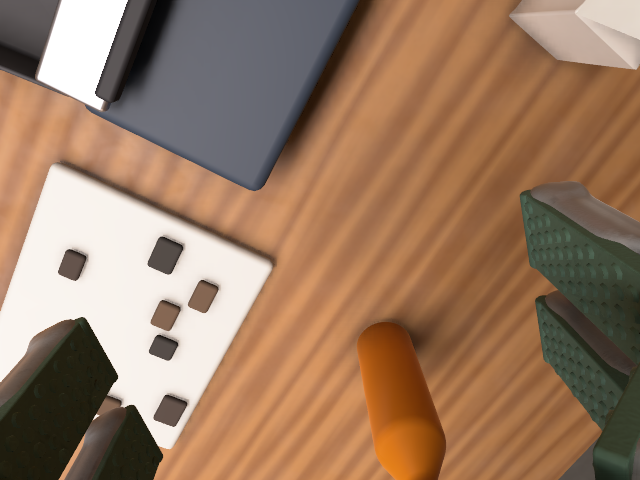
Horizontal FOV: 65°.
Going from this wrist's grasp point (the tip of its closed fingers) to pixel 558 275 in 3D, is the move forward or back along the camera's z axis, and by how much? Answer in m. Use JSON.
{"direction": "back", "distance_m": 0.025}

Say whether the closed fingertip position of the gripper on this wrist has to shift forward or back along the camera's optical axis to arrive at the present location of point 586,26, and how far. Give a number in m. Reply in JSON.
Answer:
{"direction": "forward", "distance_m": 0.129}

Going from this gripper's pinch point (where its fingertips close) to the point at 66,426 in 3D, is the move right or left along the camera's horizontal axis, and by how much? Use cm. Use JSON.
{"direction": "left", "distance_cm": 5.7}

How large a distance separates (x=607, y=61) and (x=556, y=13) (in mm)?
42

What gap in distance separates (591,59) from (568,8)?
0.160ft

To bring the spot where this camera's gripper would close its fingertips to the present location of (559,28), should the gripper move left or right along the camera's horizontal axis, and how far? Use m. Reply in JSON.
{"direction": "right", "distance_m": 0.139}

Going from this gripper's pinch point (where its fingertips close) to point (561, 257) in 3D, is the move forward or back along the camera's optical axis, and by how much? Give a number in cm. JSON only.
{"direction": "back", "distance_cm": 2.8}

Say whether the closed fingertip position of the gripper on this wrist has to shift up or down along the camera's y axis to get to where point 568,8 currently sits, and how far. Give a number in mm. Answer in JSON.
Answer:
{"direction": "up", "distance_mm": 149}

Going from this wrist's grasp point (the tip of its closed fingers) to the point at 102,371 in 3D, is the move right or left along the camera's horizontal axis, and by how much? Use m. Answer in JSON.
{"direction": "left", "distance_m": 0.057}

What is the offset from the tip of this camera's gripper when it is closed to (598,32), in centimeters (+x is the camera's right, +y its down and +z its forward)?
(14.5, -13.4, 12.6)

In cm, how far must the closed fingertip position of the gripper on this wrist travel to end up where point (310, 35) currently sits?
20.8

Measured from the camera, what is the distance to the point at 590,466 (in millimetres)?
1690

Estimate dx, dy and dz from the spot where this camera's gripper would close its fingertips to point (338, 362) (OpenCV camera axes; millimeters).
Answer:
(16, 84, 314)

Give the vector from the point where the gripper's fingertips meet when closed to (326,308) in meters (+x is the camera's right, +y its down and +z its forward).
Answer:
(0.005, 0.032, 0.292)

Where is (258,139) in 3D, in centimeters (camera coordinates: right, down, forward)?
(-3.8, -6.2, 30.7)

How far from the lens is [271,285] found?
0.415m

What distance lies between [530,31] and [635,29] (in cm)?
10.6

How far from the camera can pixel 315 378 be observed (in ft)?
1.489

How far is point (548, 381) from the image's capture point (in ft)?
1.526

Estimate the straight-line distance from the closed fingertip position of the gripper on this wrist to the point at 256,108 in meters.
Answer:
0.200
